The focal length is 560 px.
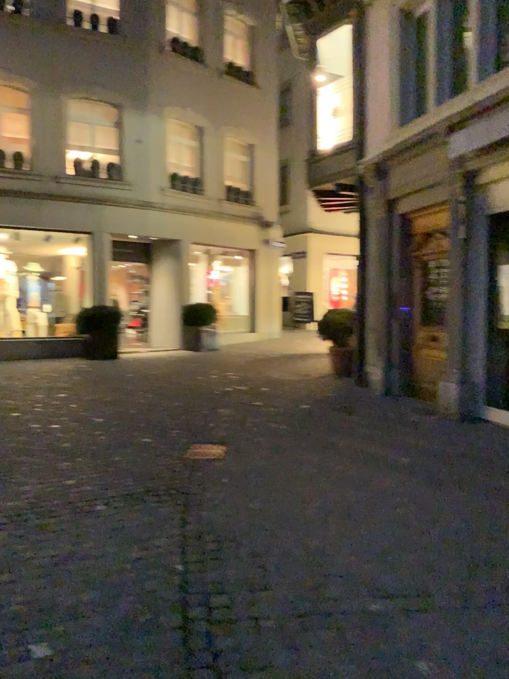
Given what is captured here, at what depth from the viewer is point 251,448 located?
4984mm

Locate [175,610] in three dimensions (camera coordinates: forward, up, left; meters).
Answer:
(2.41, -1.19, 0.34)

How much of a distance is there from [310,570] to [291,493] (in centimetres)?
108

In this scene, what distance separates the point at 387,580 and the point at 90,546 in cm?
154

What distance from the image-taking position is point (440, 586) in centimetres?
257

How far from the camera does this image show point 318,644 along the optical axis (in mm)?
2170

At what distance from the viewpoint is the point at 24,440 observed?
16.4 ft

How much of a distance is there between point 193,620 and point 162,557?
602 millimetres

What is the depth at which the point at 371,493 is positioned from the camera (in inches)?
150

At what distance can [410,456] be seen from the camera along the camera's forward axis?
4.59 m

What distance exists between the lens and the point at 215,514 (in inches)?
137

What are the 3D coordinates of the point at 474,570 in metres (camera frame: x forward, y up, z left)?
(2.71, -1.15, -1.07)

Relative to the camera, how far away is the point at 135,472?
428 cm

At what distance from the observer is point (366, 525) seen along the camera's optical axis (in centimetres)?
330

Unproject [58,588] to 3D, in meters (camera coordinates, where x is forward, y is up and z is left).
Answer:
(2.55, -1.16, 0.88)
